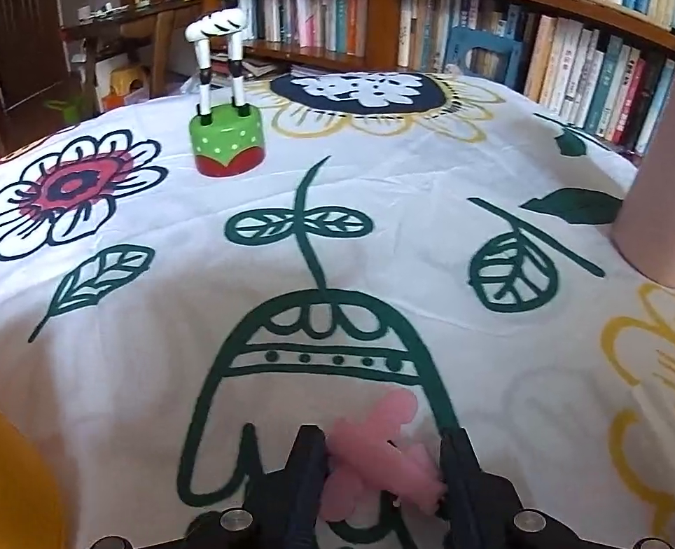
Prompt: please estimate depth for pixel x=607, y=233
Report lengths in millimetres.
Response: 216 mm.

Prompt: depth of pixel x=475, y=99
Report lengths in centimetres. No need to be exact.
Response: 37 cm.

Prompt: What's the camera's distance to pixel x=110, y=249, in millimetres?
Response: 195 mm.

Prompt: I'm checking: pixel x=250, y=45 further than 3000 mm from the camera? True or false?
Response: False.

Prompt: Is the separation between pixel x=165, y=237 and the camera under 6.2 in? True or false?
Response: False.

